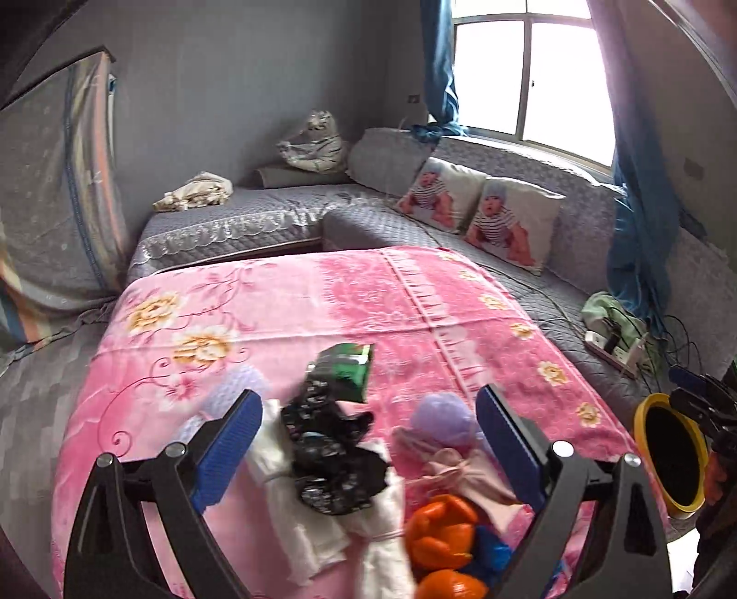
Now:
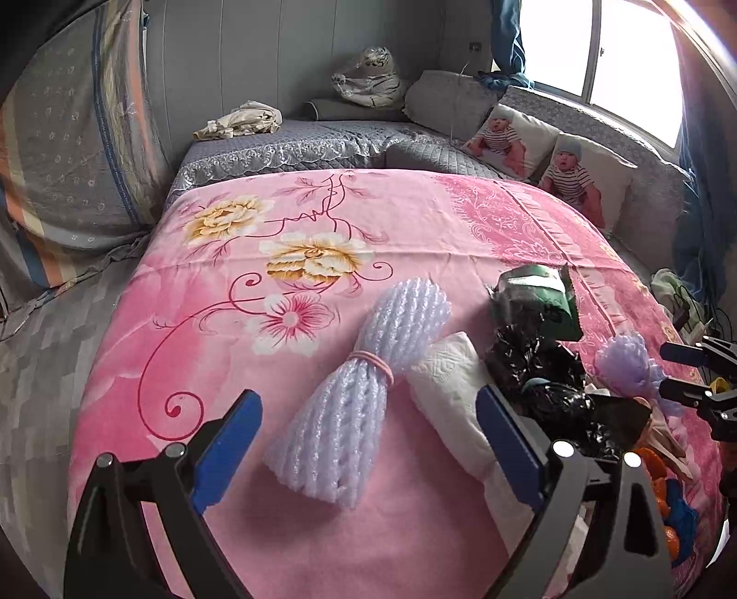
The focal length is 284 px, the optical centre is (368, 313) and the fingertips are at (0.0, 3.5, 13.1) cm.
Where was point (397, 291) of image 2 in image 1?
[231, 374]
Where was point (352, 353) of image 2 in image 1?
[197, 412]
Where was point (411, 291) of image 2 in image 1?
[235, 374]
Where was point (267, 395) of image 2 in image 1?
[162, 434]
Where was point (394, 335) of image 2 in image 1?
[217, 402]
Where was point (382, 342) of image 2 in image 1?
[211, 406]
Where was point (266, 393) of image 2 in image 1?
[161, 434]
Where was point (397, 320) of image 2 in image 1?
[221, 393]
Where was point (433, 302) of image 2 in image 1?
[250, 381]
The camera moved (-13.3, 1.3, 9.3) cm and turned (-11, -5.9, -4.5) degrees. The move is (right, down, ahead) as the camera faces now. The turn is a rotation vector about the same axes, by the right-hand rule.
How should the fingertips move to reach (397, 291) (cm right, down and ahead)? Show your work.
Match in image 1: (231, 374)
Lens distortion: too large to triangulate
Estimated depth ≈ 18.4 cm
Right of the camera = (x - centre x) × depth / focal length = (397 - 368) × 18.4 / 284 = 1.9 cm
Down from the camera = (y - centre y) × depth / focal length = (291 - 313) × 18.4 / 284 = -1.4 cm
From the fingertips = (right, down, depth) - fingertips = (1.9, -1.4, 18.4) - (0.0, 3.5, 13.1) = (1.9, -4.9, 5.3) cm
Is that point where the fingertips would close? no
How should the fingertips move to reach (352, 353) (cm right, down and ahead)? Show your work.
Match in image 1: (197, 412)
Lens distortion: too large to triangulate
Estimated depth ≈ 15.4 cm
Right of the camera = (x - centre x) × depth / focal length = (352 - 368) × 15.4 / 284 = -0.9 cm
Down from the camera = (y - centre y) × depth / focal length = (353 - 313) × 15.4 / 284 = 2.2 cm
From the fingertips = (right, down, depth) - fingertips = (-0.9, 2.2, 15.4) - (0.0, 3.5, 13.1) = (-0.9, -1.3, 2.3) cm
Is that point where the fingertips would close? no
